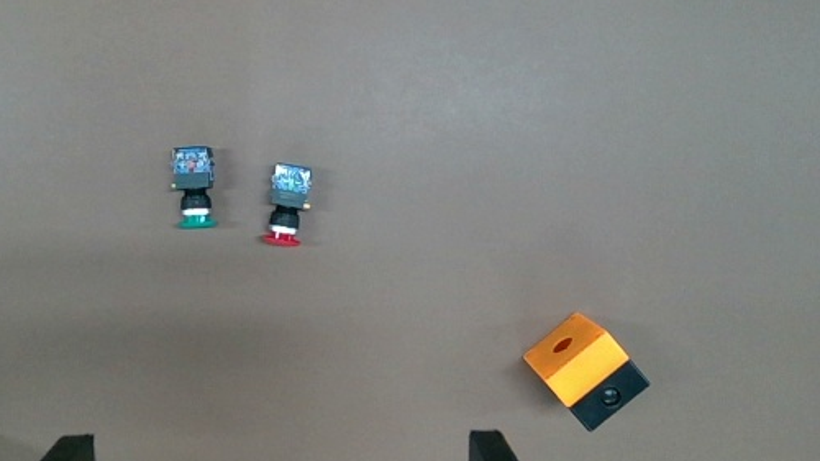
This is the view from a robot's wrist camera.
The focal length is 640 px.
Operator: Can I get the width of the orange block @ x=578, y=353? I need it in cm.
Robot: 7.0
